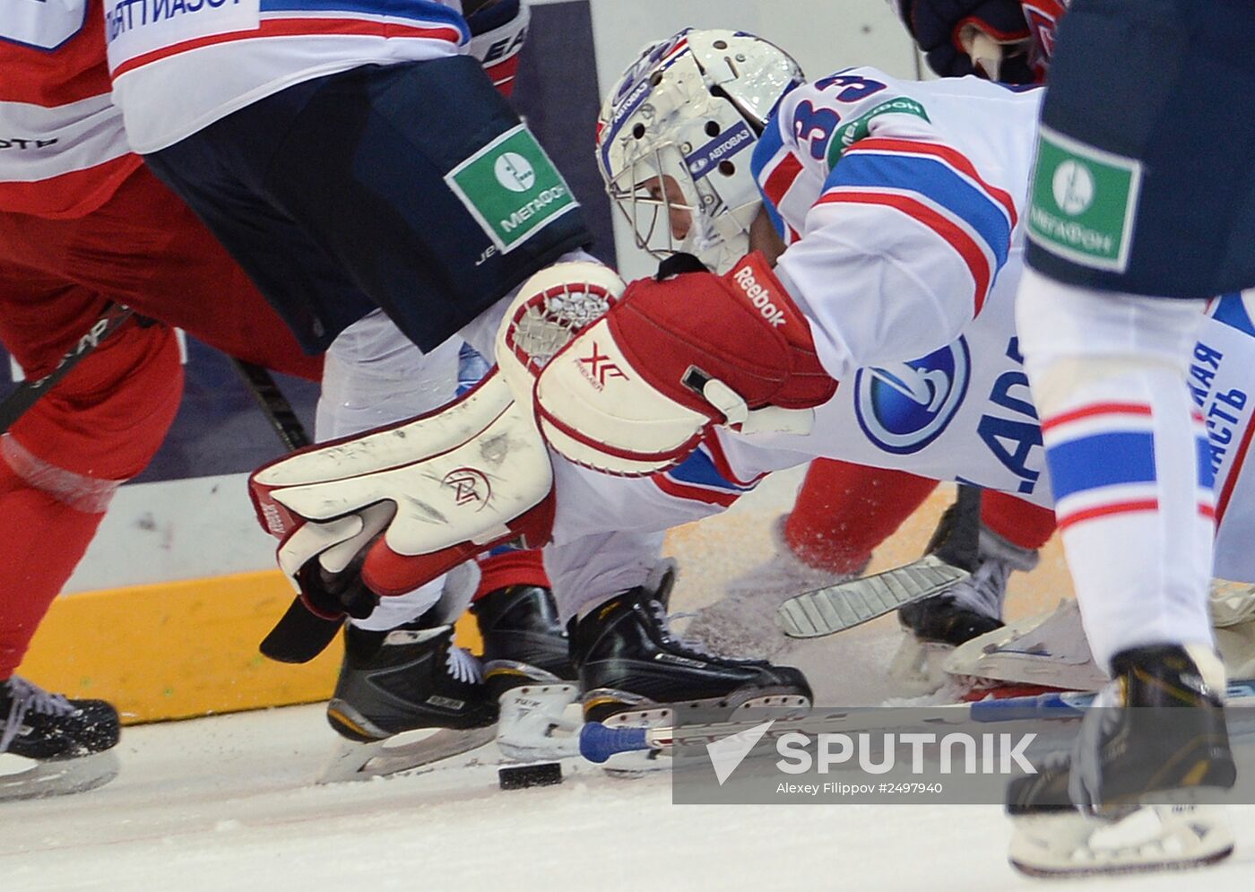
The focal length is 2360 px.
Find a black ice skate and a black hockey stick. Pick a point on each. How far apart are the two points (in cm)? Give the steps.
Black ice skate: at (667, 664), depth: about 301.0 cm
Black hockey stick: at (297, 618), depth: about 298.0 cm
Difference in the image plane: about 47.3 cm
Depth difference = 301.0 - 298.0 = 3.0 cm
Total distance = sqrt(difference in the image plane^2 + depth difference^2) = sqrt(47.3^2 + 3.0^2) = 47.4 cm
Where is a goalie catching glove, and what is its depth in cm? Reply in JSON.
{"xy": [430, 468], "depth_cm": 267.8}
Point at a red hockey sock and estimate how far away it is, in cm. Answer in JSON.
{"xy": [850, 512], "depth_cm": 337.6}
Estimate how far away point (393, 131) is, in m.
2.622
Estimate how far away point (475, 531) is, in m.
2.696
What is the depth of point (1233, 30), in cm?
197.6
